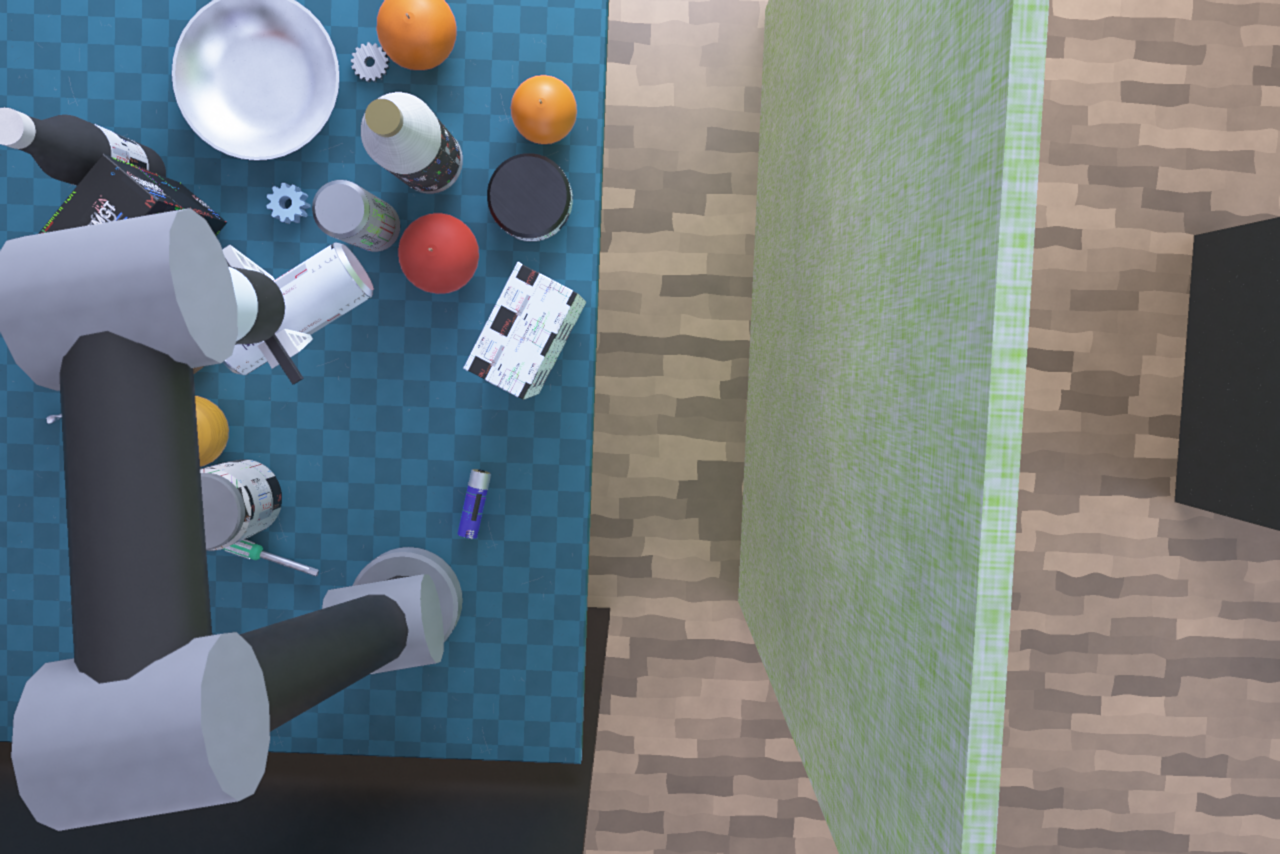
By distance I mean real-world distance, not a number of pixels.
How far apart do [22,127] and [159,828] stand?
652mm

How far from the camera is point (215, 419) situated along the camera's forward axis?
3.537 ft

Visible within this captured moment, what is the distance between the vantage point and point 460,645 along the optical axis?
3.747 feet

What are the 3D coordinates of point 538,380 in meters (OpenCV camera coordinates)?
(-0.098, -0.045, 1.031)

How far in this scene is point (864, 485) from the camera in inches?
36.97

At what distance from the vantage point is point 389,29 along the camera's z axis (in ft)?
3.39

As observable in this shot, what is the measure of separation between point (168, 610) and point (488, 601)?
0.61 metres

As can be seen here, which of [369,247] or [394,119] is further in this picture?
[369,247]

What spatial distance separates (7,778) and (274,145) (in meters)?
0.72

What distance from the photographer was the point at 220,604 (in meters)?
1.14

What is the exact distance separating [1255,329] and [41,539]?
176.8cm

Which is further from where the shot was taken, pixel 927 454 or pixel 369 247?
pixel 369 247

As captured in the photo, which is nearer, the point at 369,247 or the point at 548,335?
the point at 548,335

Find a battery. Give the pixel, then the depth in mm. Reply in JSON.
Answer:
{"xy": [474, 503], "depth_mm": 1111}

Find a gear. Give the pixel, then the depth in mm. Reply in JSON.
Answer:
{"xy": [363, 58], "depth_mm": 1093}

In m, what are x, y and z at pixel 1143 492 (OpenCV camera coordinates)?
(0.934, 0.122, 1.984)

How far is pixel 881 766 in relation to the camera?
837mm

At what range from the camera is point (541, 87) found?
1.05 m

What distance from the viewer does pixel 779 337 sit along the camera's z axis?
1.55 meters
